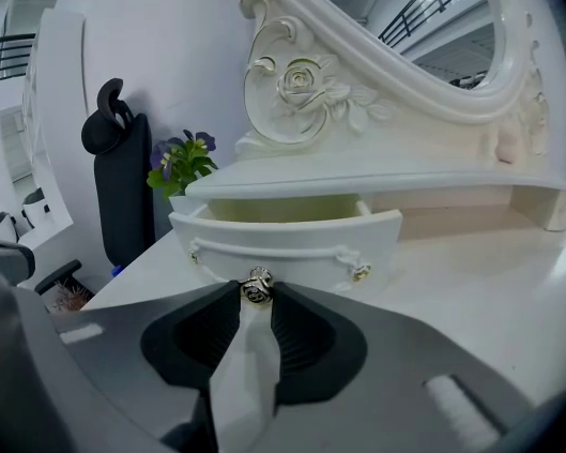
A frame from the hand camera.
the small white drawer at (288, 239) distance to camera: 0.103 m.
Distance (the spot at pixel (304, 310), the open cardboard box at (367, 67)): Open cardboard box not found.
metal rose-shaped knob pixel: (258, 285)
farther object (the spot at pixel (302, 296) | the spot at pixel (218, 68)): The spot at pixel (218, 68).
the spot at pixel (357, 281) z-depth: 0.116 m.
